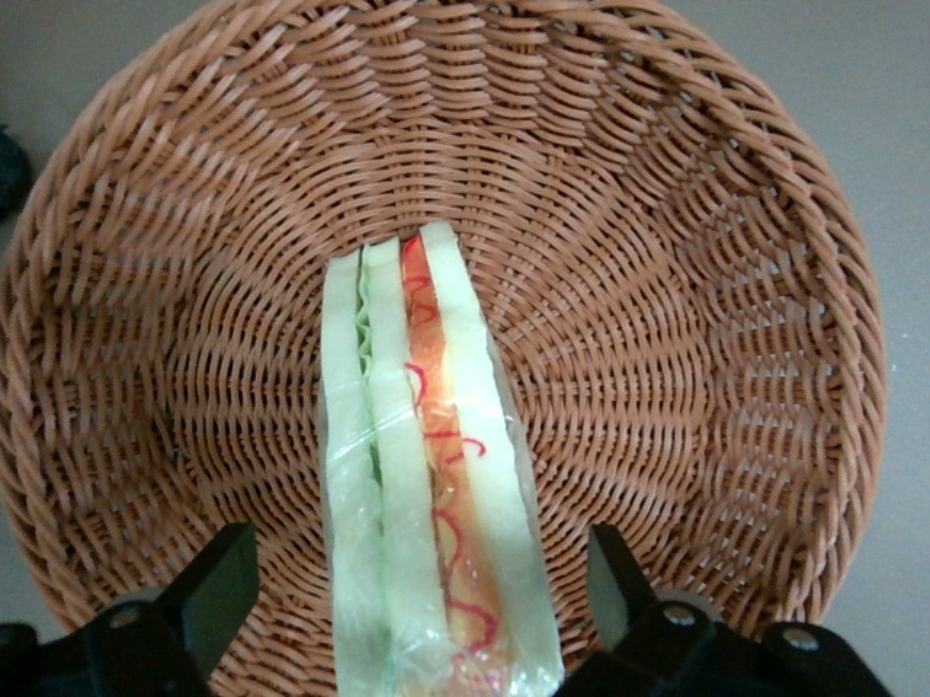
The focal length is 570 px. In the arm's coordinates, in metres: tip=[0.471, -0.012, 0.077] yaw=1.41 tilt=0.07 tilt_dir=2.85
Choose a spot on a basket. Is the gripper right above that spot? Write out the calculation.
Basket: pixel (666, 254)
Spot straight below the gripper: (427, 536)
Error right in the picture ≈ 0.091 m
Error up in the picture ≈ 0.085 m
Picture right, in the arm's axes = (cos(yaw), sin(yaw)) = (cos(1.41), sin(1.41)) = (0.160, 0.987)
Picture up, in the arm's axes = (-sin(yaw), cos(yaw)) = (-0.987, 0.160)
Move = error right * picture right + error up * picture up = 0.091 * (0.160, 0.987) + 0.085 * (-0.987, 0.160) = (-0.069, 0.103) m
Target = tip + move = (0.471, -0.012) + (-0.069, 0.103) = (0.402, 0.091) m
Distance to move = sqrt((-0.069)^2 + 0.103^2) = 0.124 m
Lined up (within 0.02 m)? 0.124 >= 0.02, so no
